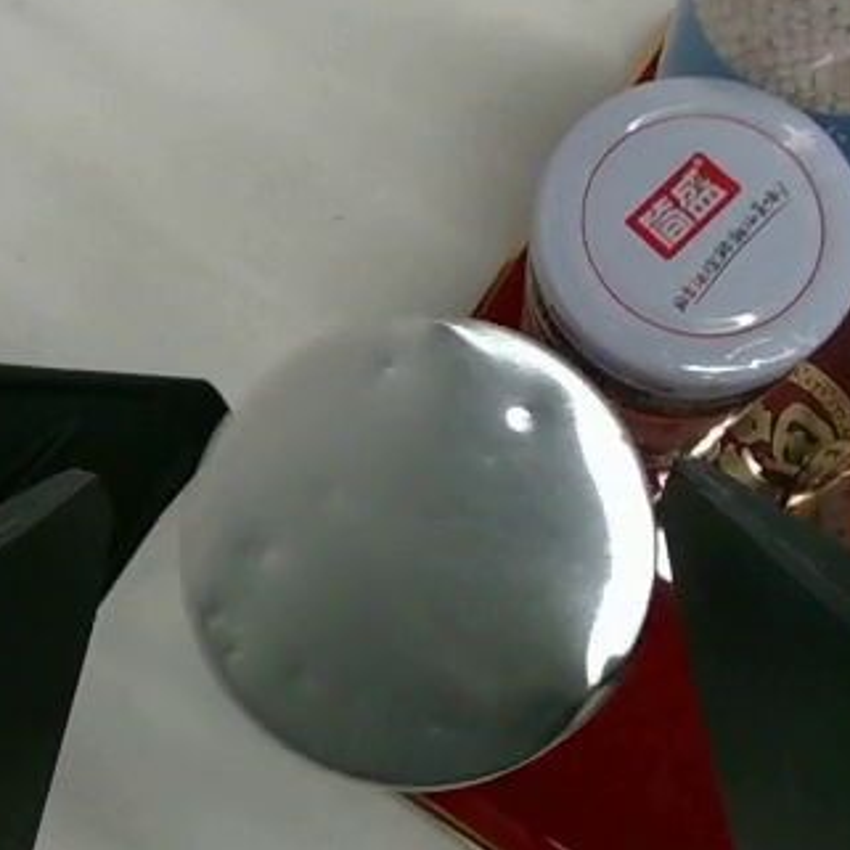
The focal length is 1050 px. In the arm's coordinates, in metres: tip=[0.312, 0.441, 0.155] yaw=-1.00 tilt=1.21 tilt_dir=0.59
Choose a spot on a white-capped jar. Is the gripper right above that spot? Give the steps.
White-capped jar: at (697, 234)
Where the gripper would land: (382, 491)
Gap right in the image ≈ 0.055 m
Gap up in the image ≈ 0.052 m
Image right, in the arm's axes = (cos(yaw), sin(yaw)) = (cos(-1.00), sin(-1.00)) = (0.540, -0.841)
Image up, in the arm's axes = (-sin(yaw), cos(yaw)) = (0.841, 0.540)
Move = gap right * image right + gap up * image up = 0.055 * (0.540, -0.841) + 0.052 * (0.841, 0.540) = (0.073, -0.018) m
Target = tip + move = (0.312, 0.441) + (0.073, -0.018) = (0.385, 0.423) m
Length of the move = sqrt(0.073^2 + (-0.018)^2) = 0.075 m
Lined up (within 0.02 m)? 0.075 >= 0.02, so no
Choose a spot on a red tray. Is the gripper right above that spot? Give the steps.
Red tray: at (610, 824)
Where the gripper would land: (382, 491)
Gap right in the image ≈ 0.041 m
Gap up in the image ≈ -0.056 m
Image right, in the arm's axes = (cos(yaw), sin(yaw)) = (cos(-1.00), sin(-1.00)) = (0.540, -0.841)
Image up, in the arm's axes = (-sin(yaw), cos(yaw)) = (0.841, 0.540)
Move = gap right * image right + gap up * image up = 0.041 * (0.540, -0.841) + (-0.056) * (0.841, 0.540) = (-0.025, -0.065) m
Target = tip + move = (0.312, 0.441) + (-0.025, -0.065) = (0.287, 0.376) m
Length of the move = sqrt((-0.025)^2 + (-0.065)^2) = 0.070 m
Lined up (within 0.02 m)? 0.070 >= 0.02, so no
